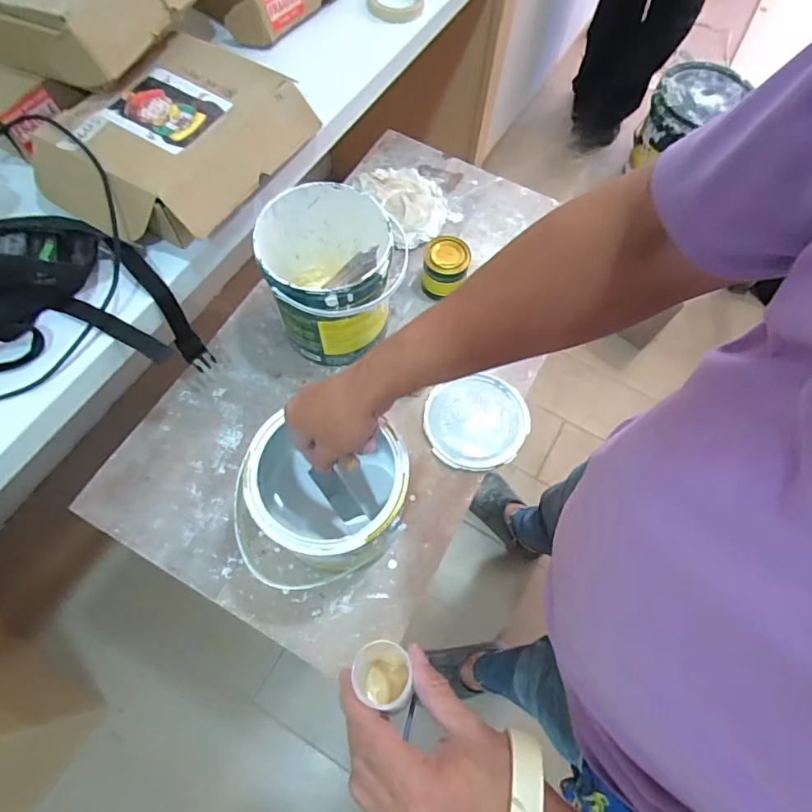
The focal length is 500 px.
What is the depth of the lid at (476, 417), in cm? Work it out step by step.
Opposite edges: (422, 422), (531, 422)
Actual size ≈ 16.3 cm
Size in pixels = 531 - 422 = 109 px
Distance = focal length · actual size / size in pixels = 500 · 16.3 / 109 = 74.8 cm
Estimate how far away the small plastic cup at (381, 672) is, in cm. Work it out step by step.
Opposite edges: (381, 639), (381, 713)
Actual size ≈ 5.2 cm
Size in pixels = 713 - 639 = 74 px
Distance = focal length · actual size / size in pixels = 500 · 5.2 / 74 = 35.1 cm
